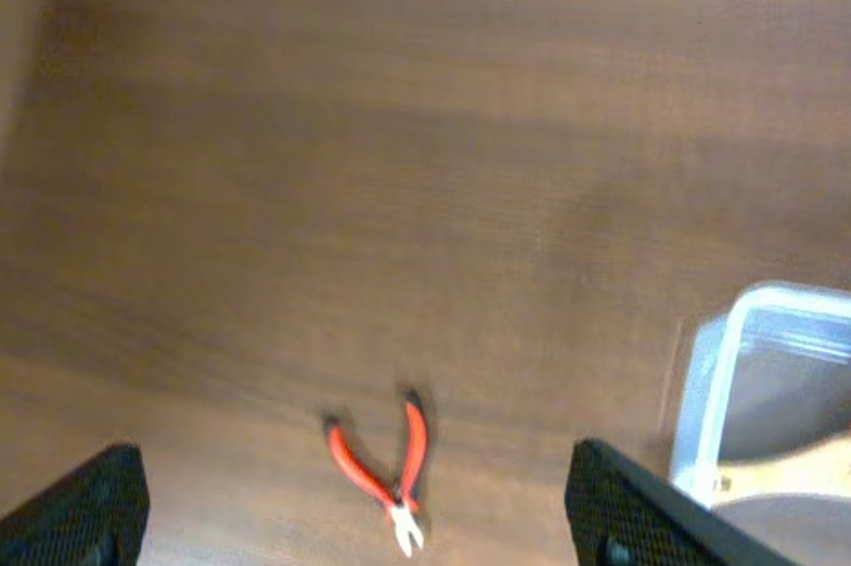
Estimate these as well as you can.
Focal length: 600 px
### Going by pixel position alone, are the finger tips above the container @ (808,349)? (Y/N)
N.

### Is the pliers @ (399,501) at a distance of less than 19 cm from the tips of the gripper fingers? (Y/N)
N.

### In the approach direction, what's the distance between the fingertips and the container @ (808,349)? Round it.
11 in.

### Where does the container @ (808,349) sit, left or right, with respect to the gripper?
Right.

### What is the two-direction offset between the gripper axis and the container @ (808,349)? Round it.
Right by 12 in and down by 6 in.

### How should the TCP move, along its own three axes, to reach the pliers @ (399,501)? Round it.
Right by 1 in, down by 11 in and forward by 10 in.

